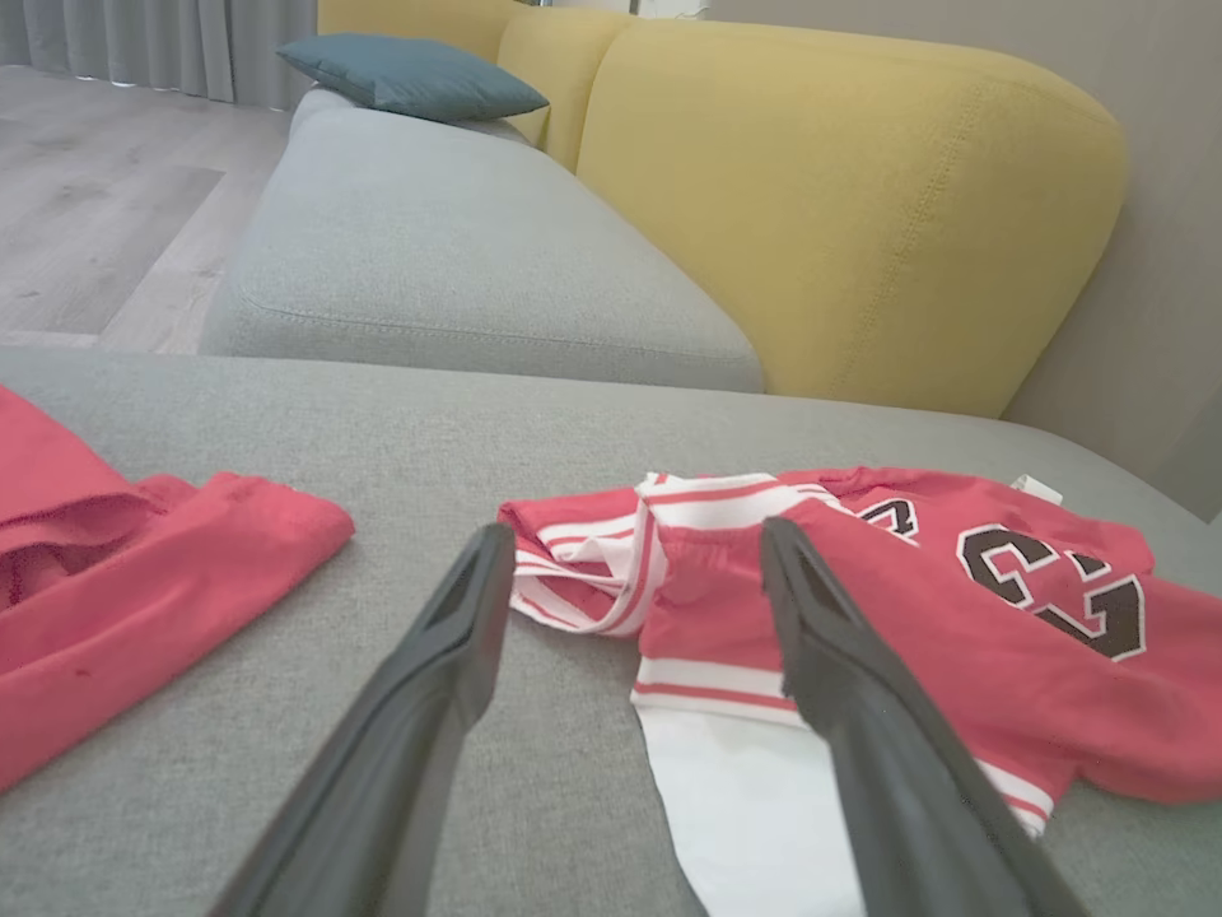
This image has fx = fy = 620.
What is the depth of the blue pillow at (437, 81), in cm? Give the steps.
Actual size ≈ 65.7 cm
Opposite edges: (279, 50), (548, 103)
Apparent size = √((548 - 279)² + (103 - 50)²) = 274 px
Distance = focal length · actual size / apparent size = 620 · 65.7 / 274 = 148.7 cm
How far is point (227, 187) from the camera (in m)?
1.775
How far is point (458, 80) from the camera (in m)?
1.449
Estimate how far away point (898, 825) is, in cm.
6.1
